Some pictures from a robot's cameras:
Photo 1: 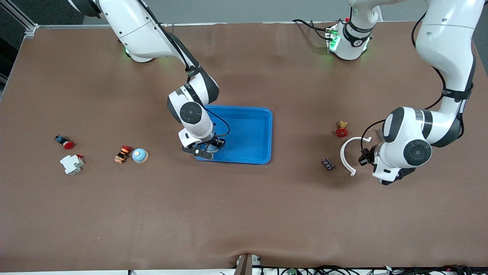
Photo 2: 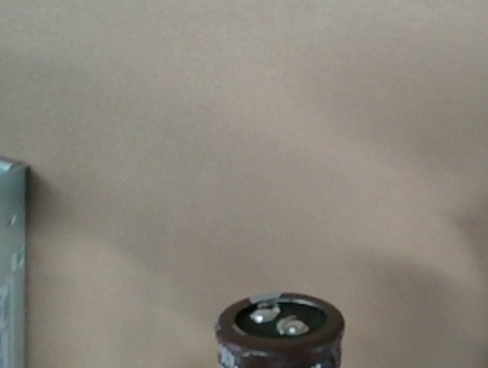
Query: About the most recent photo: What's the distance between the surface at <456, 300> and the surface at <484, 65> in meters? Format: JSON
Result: {"result_m": 0.079}
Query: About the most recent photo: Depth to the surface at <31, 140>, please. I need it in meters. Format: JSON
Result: {"result_m": 0.238}
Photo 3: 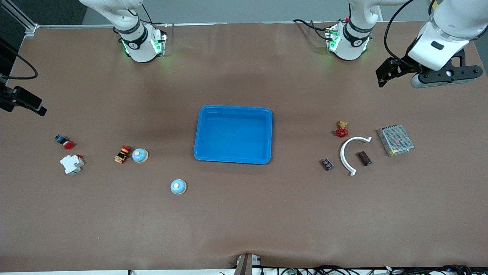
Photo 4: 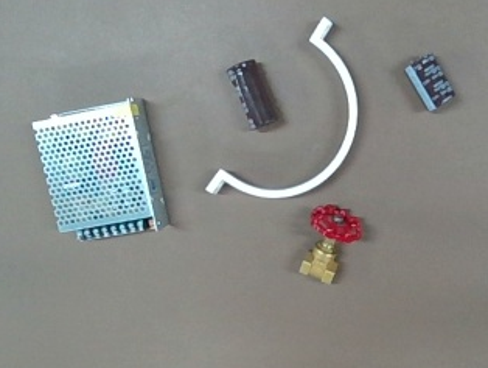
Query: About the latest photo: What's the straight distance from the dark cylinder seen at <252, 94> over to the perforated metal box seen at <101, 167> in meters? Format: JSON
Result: {"result_m": 0.160}
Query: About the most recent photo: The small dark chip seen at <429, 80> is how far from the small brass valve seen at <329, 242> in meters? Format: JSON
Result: {"result_m": 0.181}
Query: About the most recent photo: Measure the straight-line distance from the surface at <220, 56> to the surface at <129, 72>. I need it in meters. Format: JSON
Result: {"result_m": 0.092}
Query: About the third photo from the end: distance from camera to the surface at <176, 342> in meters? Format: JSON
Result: {"result_m": 0.242}
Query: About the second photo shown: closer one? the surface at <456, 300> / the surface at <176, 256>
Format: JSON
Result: {"result": "surface at <456, 300>"}
